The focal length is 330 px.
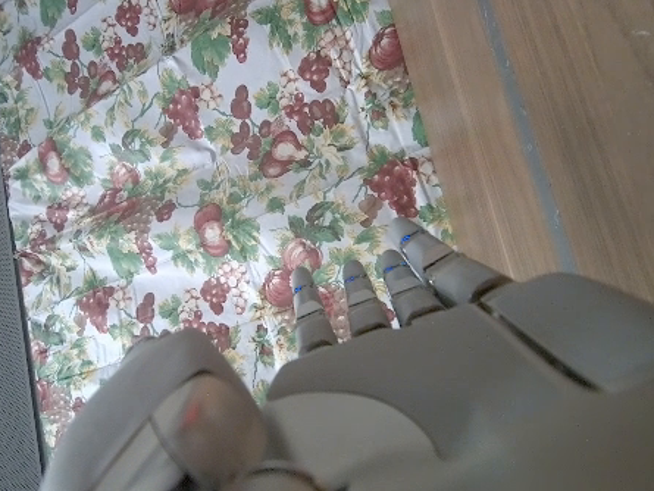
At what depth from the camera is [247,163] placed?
0.56m

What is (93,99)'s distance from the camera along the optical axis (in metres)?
0.60

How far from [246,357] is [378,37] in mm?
516

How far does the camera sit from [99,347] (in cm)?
55.4

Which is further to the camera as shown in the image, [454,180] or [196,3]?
[196,3]

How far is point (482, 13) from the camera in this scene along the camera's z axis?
0.27 m

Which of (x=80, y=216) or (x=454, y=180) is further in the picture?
(x=80, y=216)

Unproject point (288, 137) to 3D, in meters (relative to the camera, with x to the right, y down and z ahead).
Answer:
(-0.069, -0.168, 0.556)

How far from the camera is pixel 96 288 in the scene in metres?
0.57

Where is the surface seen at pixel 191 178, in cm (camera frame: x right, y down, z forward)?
(-25.2, -11.3, 57.5)

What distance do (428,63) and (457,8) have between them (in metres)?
0.11

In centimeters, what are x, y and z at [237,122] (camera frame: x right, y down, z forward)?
(-16.5, -20.3, 57.7)

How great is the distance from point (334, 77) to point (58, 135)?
55.2 centimetres

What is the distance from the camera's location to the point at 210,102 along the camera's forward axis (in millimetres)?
575

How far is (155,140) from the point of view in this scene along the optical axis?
58.2cm

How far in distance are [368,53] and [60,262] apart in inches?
26.41

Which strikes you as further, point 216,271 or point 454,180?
point 216,271

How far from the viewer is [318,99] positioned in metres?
0.55

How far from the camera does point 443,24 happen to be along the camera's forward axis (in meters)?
0.35

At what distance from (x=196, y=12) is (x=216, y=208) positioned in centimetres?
35.2

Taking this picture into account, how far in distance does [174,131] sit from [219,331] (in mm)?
352
